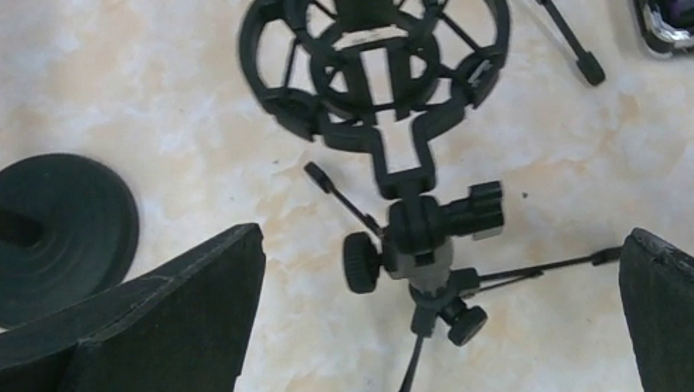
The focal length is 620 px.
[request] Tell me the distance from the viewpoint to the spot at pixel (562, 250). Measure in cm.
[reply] roughly 35.3 centimetres
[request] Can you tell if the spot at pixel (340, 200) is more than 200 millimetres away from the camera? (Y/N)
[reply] Y
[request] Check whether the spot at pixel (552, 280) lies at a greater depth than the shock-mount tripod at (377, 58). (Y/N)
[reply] Y
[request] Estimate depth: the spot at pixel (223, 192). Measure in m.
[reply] roughly 0.400 metres
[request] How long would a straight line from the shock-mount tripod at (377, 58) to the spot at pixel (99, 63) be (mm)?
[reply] roughly 296 millimetres
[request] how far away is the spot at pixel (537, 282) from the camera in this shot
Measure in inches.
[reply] roughly 13.8 inches
